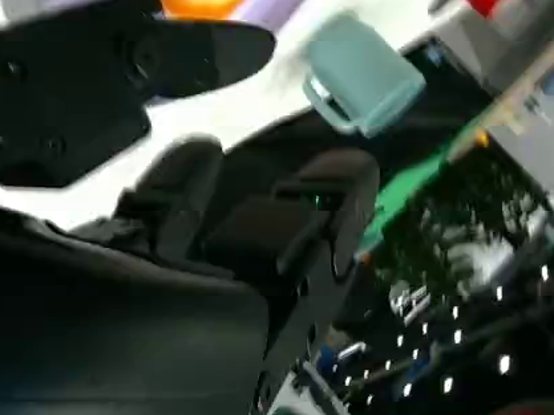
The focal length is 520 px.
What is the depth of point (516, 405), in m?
3.968
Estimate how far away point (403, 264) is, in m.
4.013
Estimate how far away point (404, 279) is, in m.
4.012
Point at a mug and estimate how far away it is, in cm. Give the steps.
Pixel: (363, 74)
Opposite edges: (321, 114), (387, 43)
Size in the image = √((387 − 321)² + (114 − 43)²) = 97 px
Real size ≈ 9.0 cm
Depth = focal length × real size / size in the image = 520 × 9.0 / 97 = 48.2 cm
